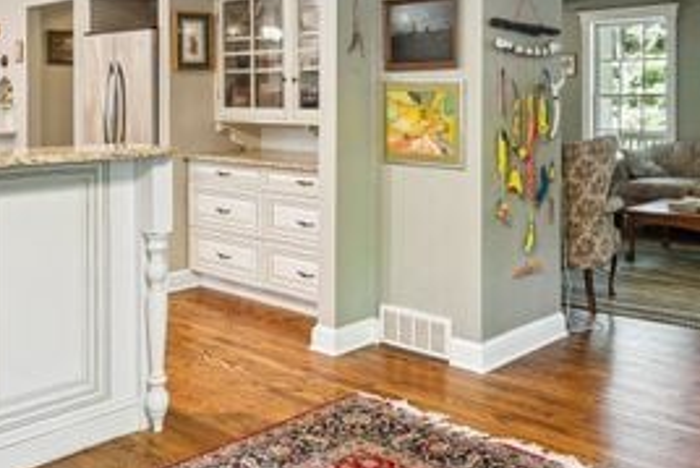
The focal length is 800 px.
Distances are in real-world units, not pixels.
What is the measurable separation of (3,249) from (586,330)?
317 cm

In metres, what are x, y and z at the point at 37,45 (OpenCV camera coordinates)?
(-2.72, -1.65, 6.75)

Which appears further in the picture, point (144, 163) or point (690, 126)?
point (690, 126)

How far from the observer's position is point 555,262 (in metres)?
4.57

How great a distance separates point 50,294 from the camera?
9.90 ft

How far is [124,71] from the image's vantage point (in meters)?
5.69

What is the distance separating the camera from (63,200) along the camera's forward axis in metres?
3.00

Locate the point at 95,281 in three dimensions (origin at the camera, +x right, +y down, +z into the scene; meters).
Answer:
(-0.99, 0.17, 3.14)

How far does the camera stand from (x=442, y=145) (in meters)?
4.07

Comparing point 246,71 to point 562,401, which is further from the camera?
point 246,71

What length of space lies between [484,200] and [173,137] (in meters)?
2.52

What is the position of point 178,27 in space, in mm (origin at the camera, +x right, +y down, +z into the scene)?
(-1207, -1461, 5453)

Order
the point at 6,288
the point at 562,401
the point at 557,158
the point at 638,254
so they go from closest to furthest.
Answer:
the point at 6,288
the point at 562,401
the point at 557,158
the point at 638,254

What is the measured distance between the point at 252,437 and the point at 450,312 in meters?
1.35

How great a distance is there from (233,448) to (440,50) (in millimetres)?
2114

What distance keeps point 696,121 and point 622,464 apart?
19.2ft

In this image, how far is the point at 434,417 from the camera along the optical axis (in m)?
3.43

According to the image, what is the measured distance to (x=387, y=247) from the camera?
441 cm

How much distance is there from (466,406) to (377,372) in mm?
577

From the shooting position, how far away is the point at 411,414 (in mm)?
3452

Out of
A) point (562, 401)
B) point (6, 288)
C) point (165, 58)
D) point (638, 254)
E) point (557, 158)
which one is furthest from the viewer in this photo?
point (638, 254)

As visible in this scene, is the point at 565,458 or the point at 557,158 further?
the point at 557,158

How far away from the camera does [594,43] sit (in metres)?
8.58
